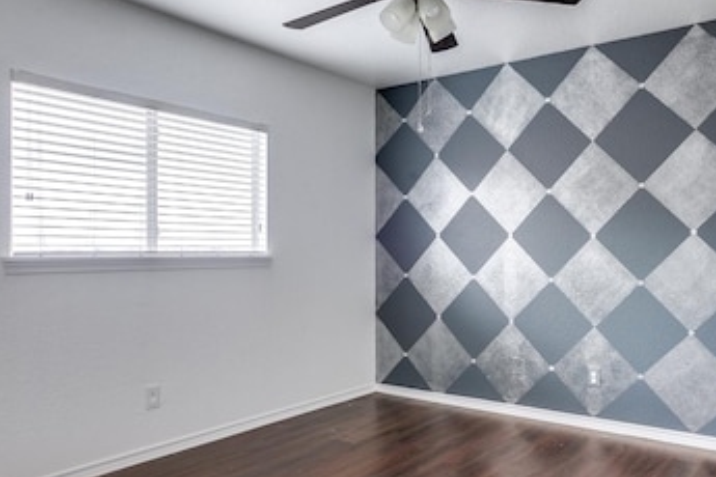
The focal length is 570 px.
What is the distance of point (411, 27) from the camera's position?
244 centimetres

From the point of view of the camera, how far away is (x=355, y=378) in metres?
4.64

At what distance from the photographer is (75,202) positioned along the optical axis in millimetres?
3071

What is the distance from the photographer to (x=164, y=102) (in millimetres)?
3433

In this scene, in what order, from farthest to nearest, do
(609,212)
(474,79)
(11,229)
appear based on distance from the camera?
(474,79)
(609,212)
(11,229)

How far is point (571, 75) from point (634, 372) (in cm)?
198

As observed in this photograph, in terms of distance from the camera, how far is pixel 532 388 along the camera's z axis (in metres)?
3.91

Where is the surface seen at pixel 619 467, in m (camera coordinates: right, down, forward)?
(1.41, 1.23, 2.94)

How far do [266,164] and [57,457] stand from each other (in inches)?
81.0

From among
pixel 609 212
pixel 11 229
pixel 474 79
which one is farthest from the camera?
pixel 474 79

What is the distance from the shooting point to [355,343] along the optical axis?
4.64m

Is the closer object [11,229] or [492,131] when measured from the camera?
[11,229]

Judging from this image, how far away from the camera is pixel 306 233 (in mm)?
4255

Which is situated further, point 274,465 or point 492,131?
point 492,131

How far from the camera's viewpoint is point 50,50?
2981 mm

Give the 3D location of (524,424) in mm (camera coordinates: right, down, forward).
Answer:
(1137, 1258, 3787)

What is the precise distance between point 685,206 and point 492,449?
6.06 ft

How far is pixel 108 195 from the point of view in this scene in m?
3.21

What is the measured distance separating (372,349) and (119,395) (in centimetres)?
212

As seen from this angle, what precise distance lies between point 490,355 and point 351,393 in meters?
1.18

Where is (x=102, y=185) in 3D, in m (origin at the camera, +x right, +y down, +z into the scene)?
(-1.33, -0.28, 3.18)

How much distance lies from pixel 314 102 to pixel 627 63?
2195 mm

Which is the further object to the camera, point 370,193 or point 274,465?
point 370,193
